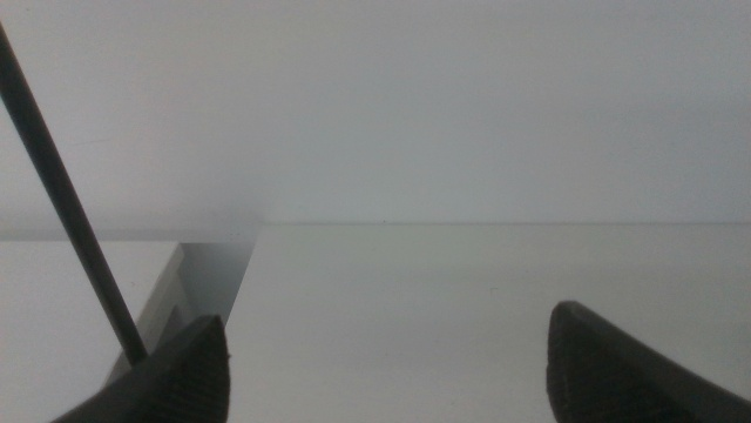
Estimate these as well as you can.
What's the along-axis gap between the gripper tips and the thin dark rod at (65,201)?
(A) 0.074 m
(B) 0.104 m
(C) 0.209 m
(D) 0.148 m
(C)
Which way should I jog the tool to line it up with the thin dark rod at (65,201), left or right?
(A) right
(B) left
(B)
